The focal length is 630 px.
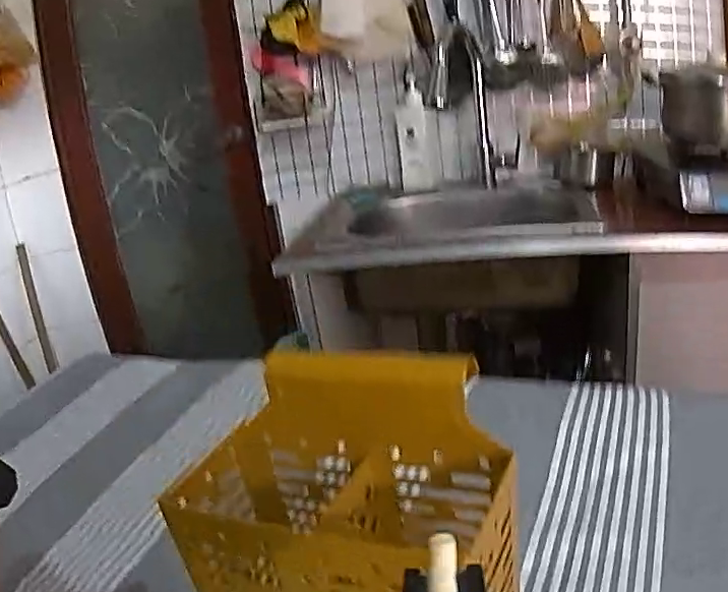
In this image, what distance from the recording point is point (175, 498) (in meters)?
0.268

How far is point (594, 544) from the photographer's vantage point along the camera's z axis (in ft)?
1.138

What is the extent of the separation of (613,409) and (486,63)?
1.052 metres

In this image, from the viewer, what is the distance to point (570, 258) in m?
1.110

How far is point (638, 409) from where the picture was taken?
475 mm

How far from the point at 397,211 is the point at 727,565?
3.583 ft

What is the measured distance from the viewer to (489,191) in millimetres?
1378

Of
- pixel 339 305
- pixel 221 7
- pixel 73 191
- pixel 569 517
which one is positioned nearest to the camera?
pixel 569 517

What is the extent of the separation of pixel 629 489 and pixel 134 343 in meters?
1.764

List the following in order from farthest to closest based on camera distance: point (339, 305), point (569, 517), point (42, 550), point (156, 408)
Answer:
point (339, 305)
point (156, 408)
point (42, 550)
point (569, 517)

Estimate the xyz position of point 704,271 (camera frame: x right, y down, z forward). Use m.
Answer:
(0.599, -0.066, 1.002)

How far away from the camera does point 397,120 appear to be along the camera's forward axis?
147.4cm

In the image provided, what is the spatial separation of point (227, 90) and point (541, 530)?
1476 mm

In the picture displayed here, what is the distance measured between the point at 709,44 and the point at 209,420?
147.1cm

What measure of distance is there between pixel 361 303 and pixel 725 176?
726 millimetres

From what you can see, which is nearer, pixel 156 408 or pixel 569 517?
pixel 569 517

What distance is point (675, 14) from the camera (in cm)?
131.3

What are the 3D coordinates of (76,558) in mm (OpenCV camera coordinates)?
(-224, 185, 407)

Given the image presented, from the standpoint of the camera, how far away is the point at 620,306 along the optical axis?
1057mm

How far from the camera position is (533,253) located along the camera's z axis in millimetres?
1008

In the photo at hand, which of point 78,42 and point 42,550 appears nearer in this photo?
point 42,550

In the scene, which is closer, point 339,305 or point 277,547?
point 277,547

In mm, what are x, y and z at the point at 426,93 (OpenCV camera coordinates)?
(137, -491, 1443)
